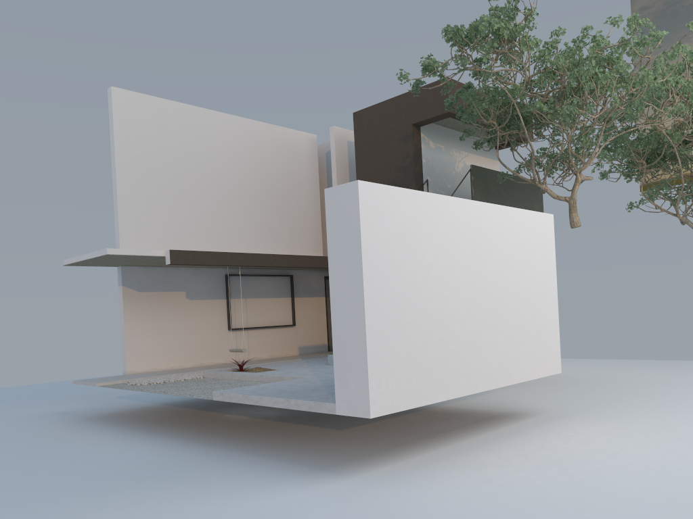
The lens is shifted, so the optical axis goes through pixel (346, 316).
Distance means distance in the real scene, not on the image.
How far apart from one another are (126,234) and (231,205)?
2.70 m

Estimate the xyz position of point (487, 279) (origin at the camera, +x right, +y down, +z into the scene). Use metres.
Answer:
(1.77, -0.46, 7.51)

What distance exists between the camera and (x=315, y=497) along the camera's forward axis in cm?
553

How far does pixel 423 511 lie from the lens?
5.00 m

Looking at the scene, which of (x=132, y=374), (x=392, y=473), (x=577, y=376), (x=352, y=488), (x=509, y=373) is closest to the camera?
(x=352, y=488)

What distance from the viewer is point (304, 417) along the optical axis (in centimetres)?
994

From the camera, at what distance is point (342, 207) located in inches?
238

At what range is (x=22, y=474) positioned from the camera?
7.04 m

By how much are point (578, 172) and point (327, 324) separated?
7.61 m

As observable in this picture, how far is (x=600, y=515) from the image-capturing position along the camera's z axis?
15.3 ft

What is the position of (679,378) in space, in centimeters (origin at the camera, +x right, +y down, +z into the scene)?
(686, 128, 1230)

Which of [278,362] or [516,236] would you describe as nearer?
[516,236]

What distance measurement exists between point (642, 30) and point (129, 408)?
69.3 ft

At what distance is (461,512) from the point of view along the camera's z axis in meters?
4.92

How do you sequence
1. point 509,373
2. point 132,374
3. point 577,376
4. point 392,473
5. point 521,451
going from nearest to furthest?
point 392,473 < point 521,451 < point 509,373 < point 132,374 < point 577,376

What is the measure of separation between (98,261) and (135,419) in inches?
116

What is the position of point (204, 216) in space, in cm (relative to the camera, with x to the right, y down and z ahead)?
(-318, -223, 1340)

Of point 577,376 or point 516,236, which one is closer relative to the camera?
point 516,236

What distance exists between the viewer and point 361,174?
1421 cm

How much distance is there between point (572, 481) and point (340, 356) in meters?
2.52

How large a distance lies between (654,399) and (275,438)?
247 inches

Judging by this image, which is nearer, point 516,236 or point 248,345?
point 516,236

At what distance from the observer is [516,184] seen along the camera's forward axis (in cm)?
1394
